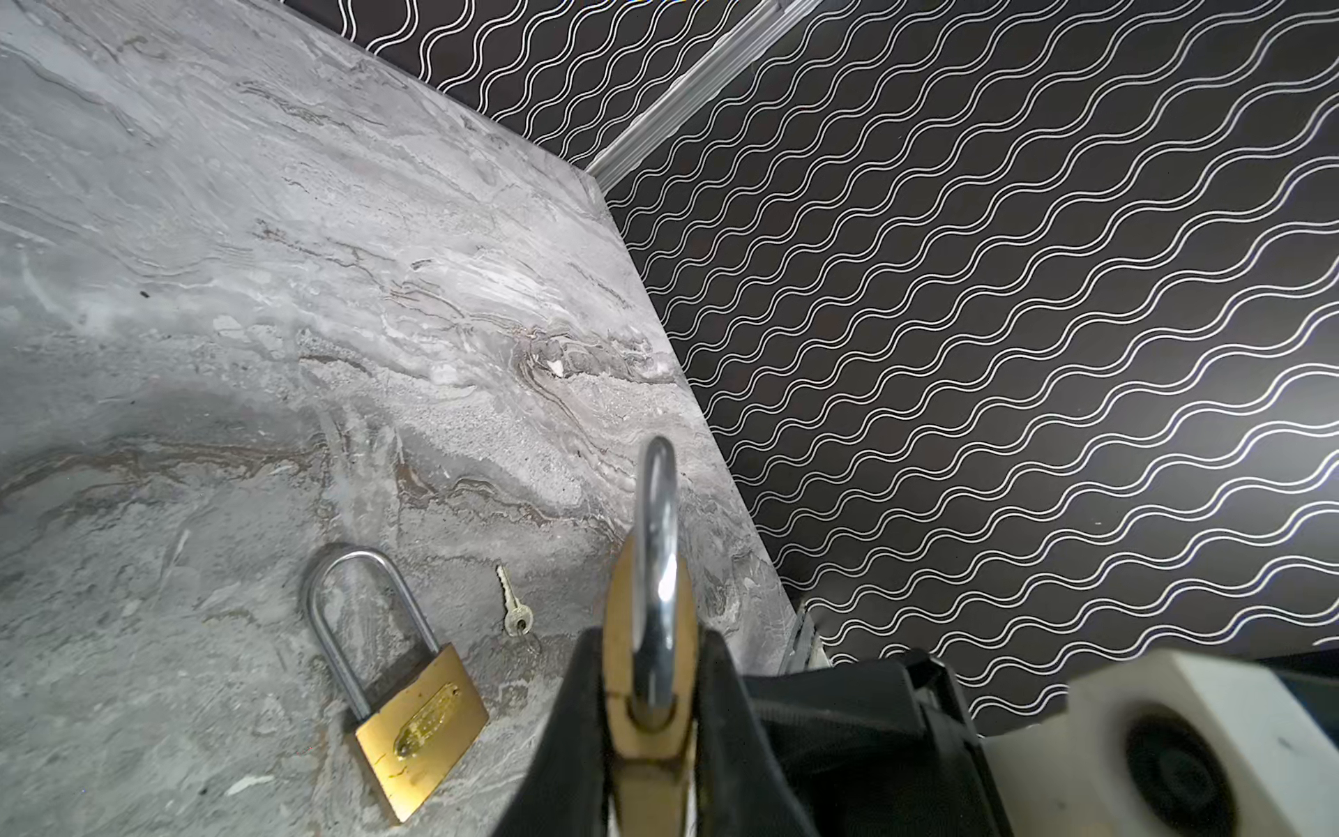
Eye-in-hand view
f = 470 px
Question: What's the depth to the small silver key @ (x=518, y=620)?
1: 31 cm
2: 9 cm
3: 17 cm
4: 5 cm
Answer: 1

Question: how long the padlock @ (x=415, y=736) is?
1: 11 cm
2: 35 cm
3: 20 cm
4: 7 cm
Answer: 1

